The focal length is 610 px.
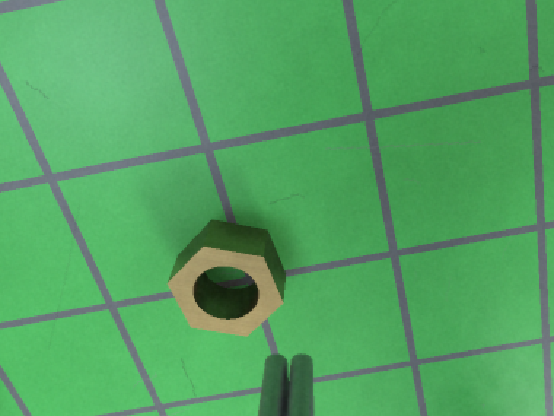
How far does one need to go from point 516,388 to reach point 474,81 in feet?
0.422

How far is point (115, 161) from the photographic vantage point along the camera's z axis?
0.196 metres

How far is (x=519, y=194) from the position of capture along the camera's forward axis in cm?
19.2

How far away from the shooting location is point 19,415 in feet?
0.825

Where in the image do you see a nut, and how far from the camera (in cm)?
[222,301], 21.0 cm

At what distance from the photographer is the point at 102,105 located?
188 millimetres

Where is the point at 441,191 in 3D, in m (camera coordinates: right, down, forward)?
(0.053, -0.005, 0.194)

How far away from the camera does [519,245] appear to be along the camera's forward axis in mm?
201

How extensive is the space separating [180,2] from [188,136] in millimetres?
39

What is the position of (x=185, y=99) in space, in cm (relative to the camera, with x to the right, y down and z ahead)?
(-2.7, -3.2, 18.5)

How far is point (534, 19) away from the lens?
0.546ft

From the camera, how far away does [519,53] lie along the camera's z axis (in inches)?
6.73

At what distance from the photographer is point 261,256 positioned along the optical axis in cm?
19.0

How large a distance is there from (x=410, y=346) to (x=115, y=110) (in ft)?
0.434
